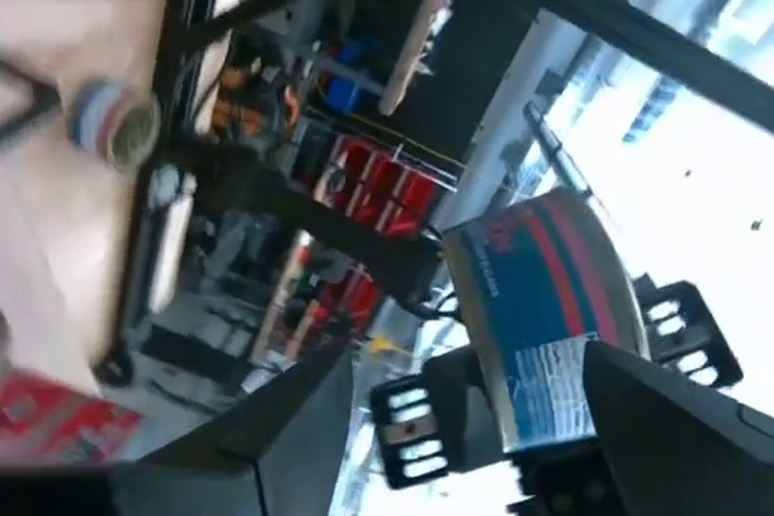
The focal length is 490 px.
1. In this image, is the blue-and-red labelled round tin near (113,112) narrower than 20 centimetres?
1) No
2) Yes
2) Yes
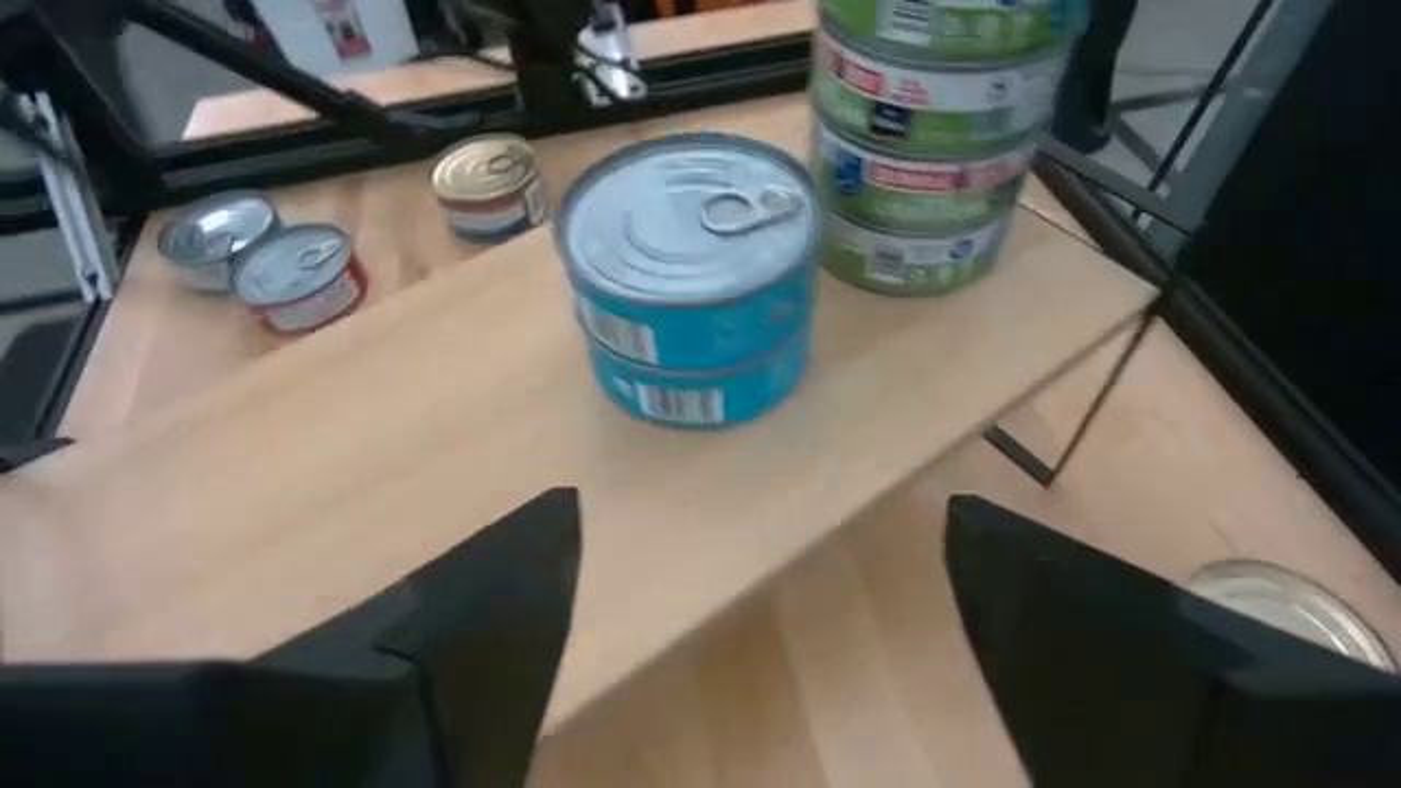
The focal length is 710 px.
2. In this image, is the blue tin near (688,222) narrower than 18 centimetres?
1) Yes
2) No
1) Yes
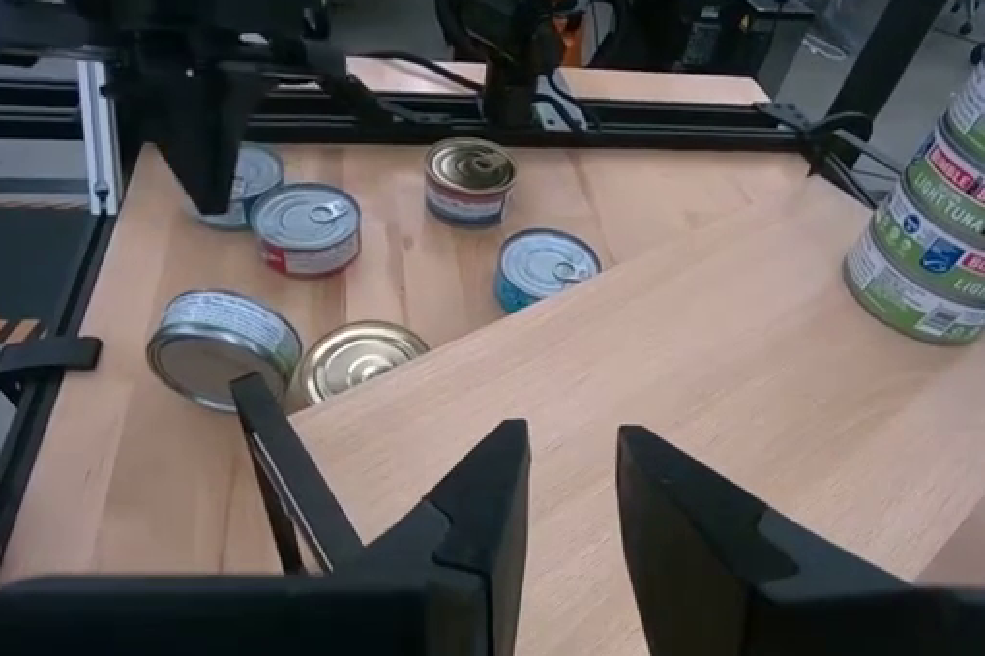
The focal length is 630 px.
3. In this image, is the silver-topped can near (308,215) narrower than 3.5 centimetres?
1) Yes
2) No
2) No
